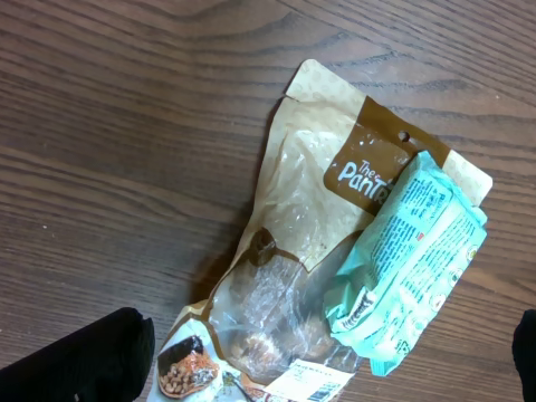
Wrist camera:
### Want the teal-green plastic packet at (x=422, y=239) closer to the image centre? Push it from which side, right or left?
Right

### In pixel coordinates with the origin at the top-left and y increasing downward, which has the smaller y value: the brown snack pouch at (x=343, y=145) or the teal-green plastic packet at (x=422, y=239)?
The brown snack pouch

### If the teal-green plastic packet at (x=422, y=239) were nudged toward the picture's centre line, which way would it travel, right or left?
Left

